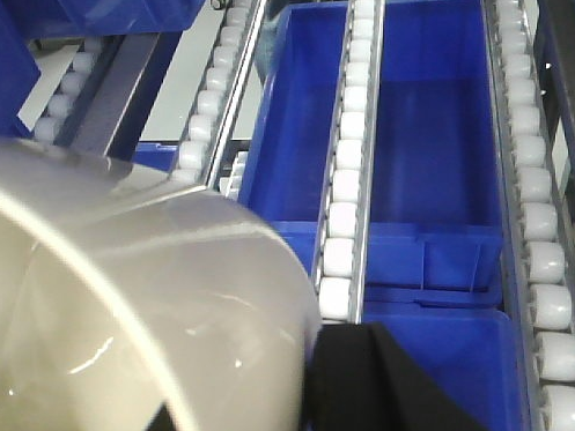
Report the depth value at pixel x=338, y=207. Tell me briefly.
Roughly 478 mm from the viewpoint.

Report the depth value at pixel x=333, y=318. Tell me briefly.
Roughly 422 mm from the viewpoint.

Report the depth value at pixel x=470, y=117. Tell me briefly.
Roughly 982 mm from the viewpoint.

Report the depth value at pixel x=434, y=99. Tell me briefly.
Roughly 1020 mm from the viewpoint.

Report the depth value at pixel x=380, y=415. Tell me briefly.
Roughly 88 mm from the viewpoint.

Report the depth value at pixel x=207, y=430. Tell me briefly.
Roughly 70 mm from the viewpoint.

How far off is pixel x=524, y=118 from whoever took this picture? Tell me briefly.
Maybe 505 mm.

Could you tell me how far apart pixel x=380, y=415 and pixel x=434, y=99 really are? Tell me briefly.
About 992 mm.

